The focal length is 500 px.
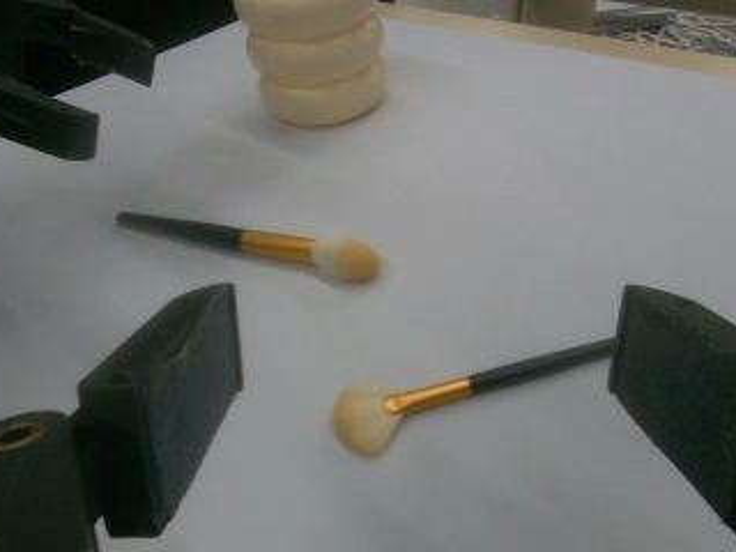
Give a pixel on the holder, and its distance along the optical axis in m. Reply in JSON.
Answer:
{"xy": [318, 58], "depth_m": 0.343}

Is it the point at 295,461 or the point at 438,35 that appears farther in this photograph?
the point at 438,35

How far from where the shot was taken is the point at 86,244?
31.1 cm

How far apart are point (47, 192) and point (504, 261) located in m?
0.323

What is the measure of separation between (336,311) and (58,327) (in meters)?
0.147

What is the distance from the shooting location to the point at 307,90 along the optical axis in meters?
0.364

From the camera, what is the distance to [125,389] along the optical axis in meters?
0.066

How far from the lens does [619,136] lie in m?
0.326

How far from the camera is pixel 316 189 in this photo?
1.066 feet

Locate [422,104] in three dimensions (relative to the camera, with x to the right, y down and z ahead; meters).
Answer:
(0.043, -0.134, 0.391)

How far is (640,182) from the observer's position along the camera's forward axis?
289 mm

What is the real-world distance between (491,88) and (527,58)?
65 mm

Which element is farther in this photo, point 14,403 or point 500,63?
point 500,63

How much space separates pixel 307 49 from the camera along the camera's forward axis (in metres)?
0.340

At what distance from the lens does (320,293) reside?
0.258m

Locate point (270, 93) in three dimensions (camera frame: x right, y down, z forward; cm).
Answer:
(-7.4, -13.9, 38.0)

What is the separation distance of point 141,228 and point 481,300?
0.215m

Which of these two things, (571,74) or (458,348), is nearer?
(458,348)
